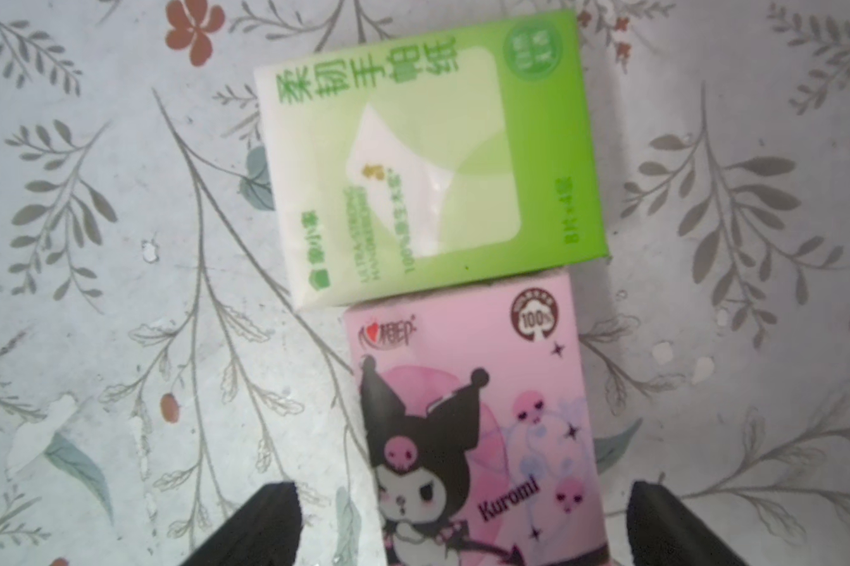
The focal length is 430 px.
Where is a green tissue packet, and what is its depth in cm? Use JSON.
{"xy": [431, 148], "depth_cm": 9.3}
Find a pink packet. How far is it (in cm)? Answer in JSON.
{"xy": [469, 357], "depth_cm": 9.5}
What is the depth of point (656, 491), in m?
0.093
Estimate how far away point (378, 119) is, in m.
0.093
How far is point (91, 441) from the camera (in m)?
0.127
